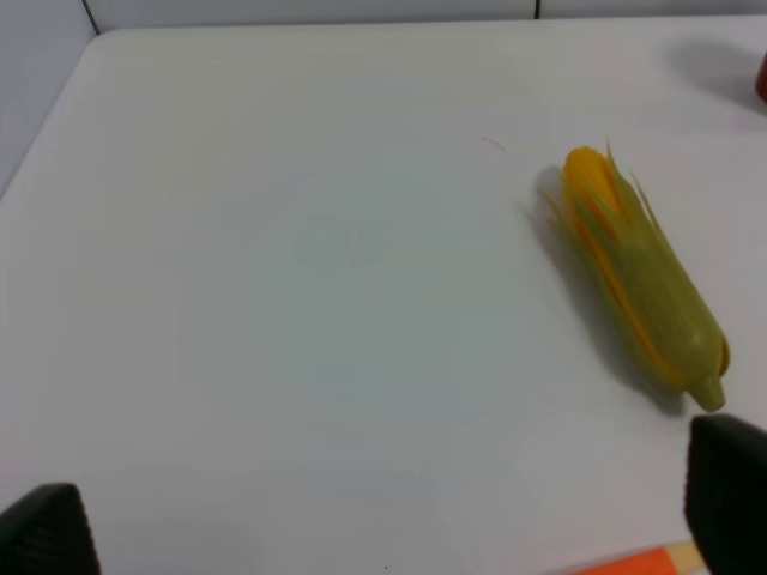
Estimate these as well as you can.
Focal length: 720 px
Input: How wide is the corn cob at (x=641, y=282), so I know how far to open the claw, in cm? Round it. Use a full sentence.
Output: The real width of the corn cob at (x=641, y=282) is roughly 5 cm.
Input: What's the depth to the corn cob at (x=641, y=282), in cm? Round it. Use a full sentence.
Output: The range from the camera to the corn cob at (x=641, y=282) is 42 cm.
